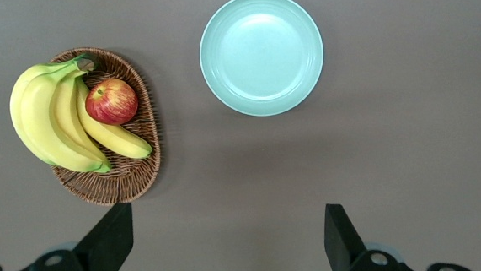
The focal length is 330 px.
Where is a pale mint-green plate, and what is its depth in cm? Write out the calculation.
Location: (261, 53)
Opposite edges: (200, 54), (323, 54)
Apparent size = 323 - 200 = 123 px
True size: about 19.7 cm
Distance from the camera = focal length * true size / apparent size = 330 * 19.7 / 123 = 52.9 cm
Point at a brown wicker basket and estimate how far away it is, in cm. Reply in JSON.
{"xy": [143, 172], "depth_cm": 57.6}
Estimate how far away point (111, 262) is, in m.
0.13
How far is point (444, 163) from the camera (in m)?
0.56
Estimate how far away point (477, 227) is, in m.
0.57
